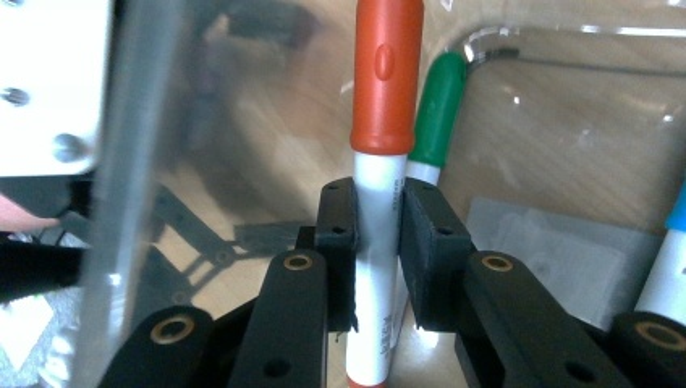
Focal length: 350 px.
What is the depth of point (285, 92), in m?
0.19
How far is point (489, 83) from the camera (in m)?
0.15
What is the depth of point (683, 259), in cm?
11.4
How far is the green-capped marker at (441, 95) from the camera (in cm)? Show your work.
Physical size ~ 4.6 cm
Edge pixels: (424, 162), (453, 51)
Apparent size = sqrt((453 - 424)**2 + (162 - 51)**2) = 115 px
Depth = focal length * physical size / apparent size = 350 * 4.6 / 115 = 14.0 cm
